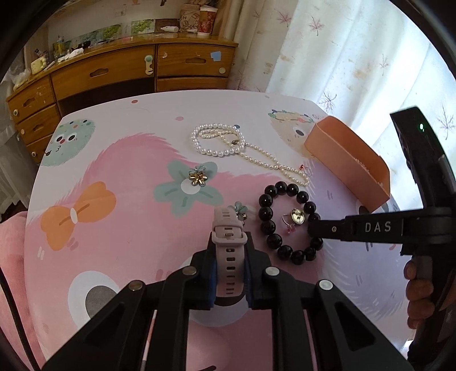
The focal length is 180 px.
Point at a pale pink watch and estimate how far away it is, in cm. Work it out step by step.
Position in the image: (228, 228)
Opposite edges: (215, 255), (244, 253)
Size in pixels = √((244 − 215)² + (255 − 253)²) = 29 px
Physical size ≈ 1.6 cm
Distance from the camera = focal length × physical size ÷ size in pixels = 180 × 1.6 ÷ 29 = 9.9 cm
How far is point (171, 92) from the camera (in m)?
0.296
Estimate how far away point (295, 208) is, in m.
0.197
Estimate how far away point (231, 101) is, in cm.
31.4
